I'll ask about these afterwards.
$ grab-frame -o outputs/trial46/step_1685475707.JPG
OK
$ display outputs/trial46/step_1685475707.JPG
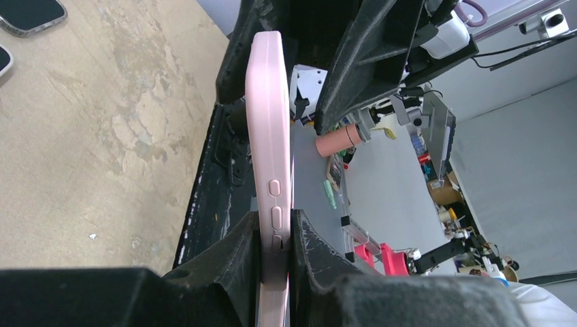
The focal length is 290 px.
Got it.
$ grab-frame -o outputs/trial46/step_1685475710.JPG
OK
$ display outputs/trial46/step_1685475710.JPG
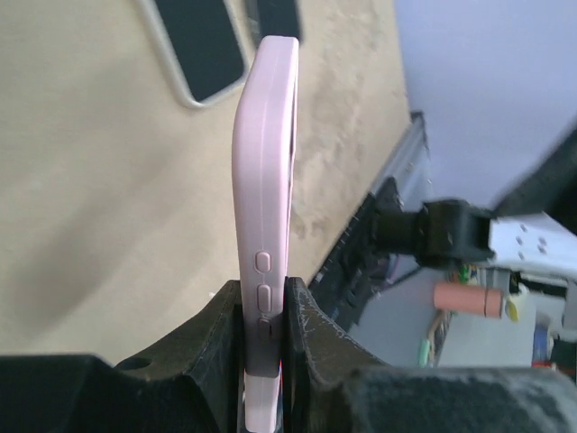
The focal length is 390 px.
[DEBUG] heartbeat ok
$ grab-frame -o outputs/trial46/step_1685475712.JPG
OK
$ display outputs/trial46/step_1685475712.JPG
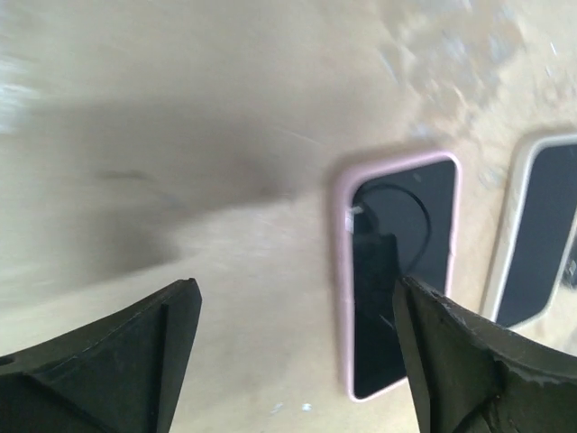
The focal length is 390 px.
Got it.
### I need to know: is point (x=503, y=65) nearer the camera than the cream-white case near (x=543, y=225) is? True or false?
True

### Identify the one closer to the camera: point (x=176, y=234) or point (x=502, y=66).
Point (x=176, y=234)

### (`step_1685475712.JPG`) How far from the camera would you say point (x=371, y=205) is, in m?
0.182 m

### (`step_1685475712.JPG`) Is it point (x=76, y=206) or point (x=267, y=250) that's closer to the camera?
Point (x=76, y=206)

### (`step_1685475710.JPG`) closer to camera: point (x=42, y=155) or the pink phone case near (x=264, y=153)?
The pink phone case near (x=264, y=153)

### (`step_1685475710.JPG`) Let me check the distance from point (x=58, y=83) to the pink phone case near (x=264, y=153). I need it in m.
0.179 m

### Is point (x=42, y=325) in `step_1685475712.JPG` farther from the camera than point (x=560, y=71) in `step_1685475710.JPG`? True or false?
False

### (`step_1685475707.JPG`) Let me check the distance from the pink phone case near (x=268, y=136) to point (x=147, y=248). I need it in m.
0.305 m

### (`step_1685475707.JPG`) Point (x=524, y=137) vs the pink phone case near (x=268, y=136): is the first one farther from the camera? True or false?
True

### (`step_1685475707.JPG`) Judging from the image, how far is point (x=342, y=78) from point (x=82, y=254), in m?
0.288 m

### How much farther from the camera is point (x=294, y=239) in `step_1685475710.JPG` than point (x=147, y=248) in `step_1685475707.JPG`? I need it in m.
0.077 m

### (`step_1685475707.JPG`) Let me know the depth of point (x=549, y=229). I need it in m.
2.474 m

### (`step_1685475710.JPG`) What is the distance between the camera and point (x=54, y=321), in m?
0.210 m

